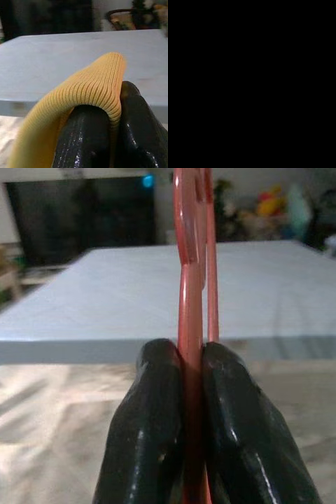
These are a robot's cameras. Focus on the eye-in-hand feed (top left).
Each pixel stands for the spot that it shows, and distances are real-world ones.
How distant is the point at (30, 88) from the point at (45, 44)?
Answer: 0.442 m
which is nearer, the point at (45, 44) or the point at (32, 117)
Answer: the point at (32, 117)
Compute the depth of the point at (66, 42) in camera coordinates.
Answer: 0.871 m
Need the farther of the point at (37, 104) and the point at (30, 88) from the camera.
Answer: the point at (30, 88)
